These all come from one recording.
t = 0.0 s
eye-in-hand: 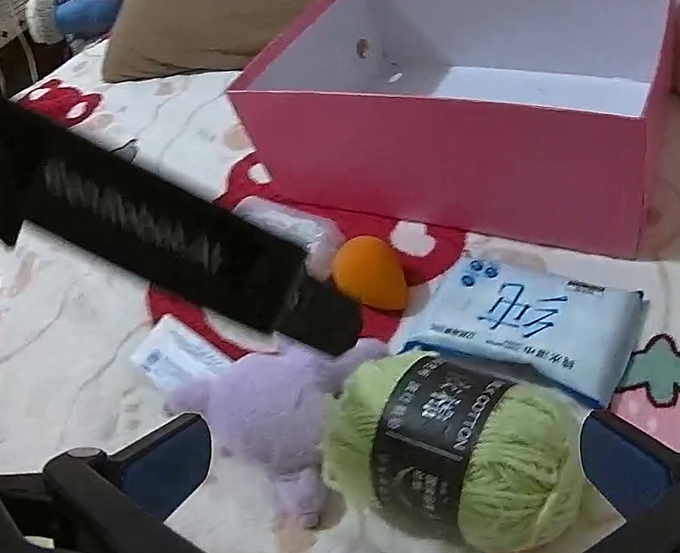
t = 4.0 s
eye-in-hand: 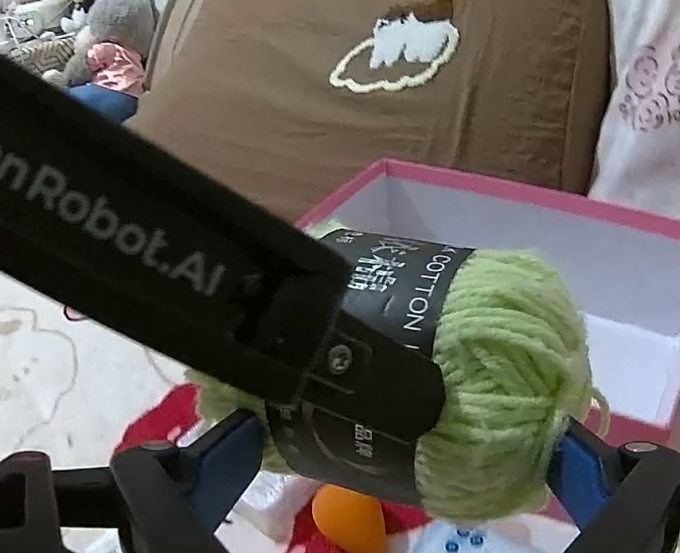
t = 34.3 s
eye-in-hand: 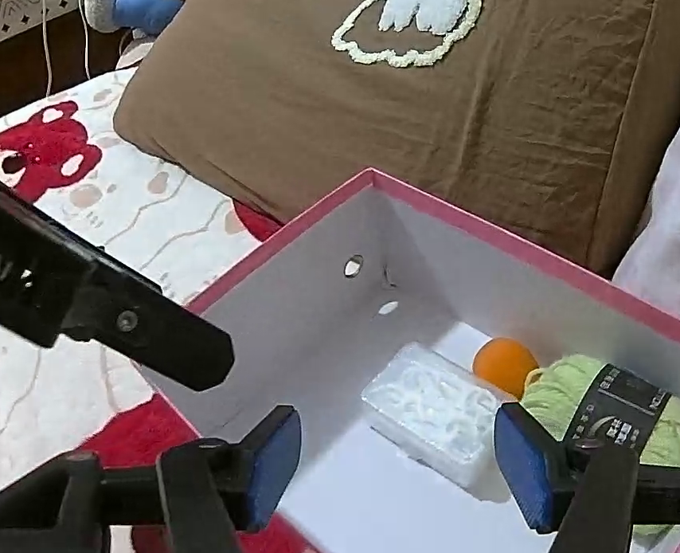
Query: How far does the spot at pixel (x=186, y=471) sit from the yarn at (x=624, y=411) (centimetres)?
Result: 24.3cm
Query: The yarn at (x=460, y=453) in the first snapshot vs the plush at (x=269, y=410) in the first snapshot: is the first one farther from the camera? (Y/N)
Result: N
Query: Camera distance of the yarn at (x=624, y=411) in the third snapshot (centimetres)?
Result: 26.6cm
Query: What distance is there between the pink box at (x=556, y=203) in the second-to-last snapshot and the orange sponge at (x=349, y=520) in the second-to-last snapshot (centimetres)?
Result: 29.4cm
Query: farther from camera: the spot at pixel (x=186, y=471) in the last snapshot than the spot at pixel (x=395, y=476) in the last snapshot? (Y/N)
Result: N
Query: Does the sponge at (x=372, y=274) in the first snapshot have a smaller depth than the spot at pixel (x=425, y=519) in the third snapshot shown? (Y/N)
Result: N
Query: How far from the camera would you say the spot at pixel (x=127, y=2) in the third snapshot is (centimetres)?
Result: 102.7cm
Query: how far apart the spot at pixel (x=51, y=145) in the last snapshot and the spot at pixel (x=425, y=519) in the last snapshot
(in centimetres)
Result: 64.7cm
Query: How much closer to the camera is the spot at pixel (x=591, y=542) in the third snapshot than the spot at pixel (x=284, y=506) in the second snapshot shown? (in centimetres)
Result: 24.9cm
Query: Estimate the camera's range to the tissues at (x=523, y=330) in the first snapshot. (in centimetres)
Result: 31.3cm
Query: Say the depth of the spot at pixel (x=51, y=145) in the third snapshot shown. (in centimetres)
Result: 69.8cm
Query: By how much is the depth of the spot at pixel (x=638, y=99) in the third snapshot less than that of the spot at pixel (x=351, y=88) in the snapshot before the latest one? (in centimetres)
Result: 24.5cm
